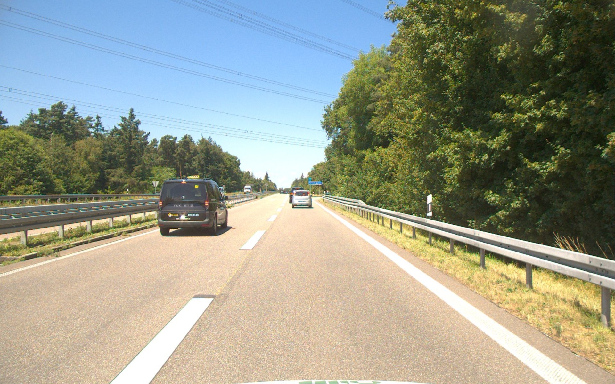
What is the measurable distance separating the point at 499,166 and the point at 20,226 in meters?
11.8

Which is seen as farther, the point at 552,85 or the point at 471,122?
the point at 471,122

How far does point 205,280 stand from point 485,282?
4760 mm

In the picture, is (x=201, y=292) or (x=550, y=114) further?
(x=550, y=114)

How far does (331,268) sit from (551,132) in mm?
5219

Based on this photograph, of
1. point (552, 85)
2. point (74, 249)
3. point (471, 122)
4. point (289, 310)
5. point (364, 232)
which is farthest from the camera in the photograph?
point (364, 232)

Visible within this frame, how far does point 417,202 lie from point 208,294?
15.3 meters

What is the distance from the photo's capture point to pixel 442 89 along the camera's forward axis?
15.5 metres

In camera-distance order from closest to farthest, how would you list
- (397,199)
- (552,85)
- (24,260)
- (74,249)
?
(552,85) → (24,260) → (74,249) → (397,199)

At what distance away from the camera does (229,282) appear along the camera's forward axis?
872 cm

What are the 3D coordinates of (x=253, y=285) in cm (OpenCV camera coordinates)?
(-97, 151, 852)

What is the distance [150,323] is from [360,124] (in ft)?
146

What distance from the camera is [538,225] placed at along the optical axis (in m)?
10.7

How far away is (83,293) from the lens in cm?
784

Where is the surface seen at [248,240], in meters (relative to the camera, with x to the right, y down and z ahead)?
(-2.07, 1.57, 16.70)

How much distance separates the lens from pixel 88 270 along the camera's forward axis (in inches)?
399

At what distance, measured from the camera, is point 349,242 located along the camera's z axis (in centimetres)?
1597

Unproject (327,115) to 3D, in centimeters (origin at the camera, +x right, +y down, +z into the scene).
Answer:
(195, -895, 6624)

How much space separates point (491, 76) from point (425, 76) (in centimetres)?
367

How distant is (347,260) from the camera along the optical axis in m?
11.7

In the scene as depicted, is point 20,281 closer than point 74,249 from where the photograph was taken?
Yes

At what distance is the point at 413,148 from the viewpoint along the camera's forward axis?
2403 cm

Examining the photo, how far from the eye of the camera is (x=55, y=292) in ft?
25.5
